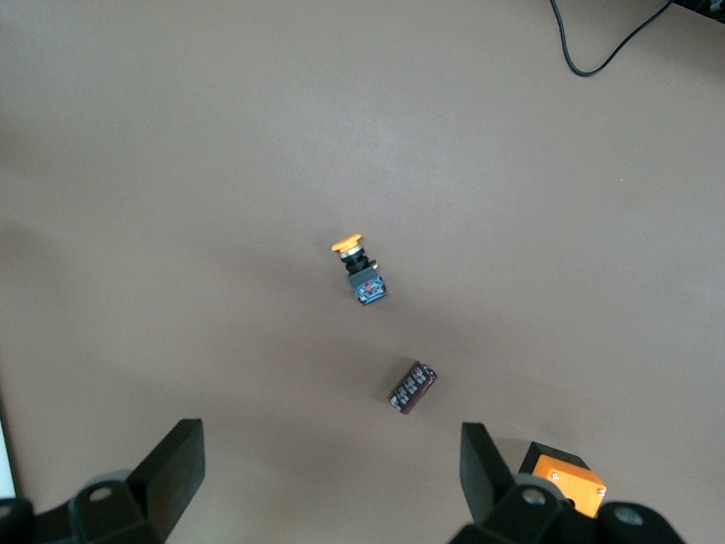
[request] How much is the distance from the brown bench seen at (227, 170) to pixel (61, 74) in centimetres?
[reply] approximately 22.1 centimetres
[request] Kindly provide the distance between pixel (616, 487) and pixel (146, 64). Give it in centimetres.
[reply] approximately 79.0 centimetres
[request] Would you say the brown bench seen at (227, 170) sits under 91 centimetres away from the camera? Answer yes or no.
[reply] yes
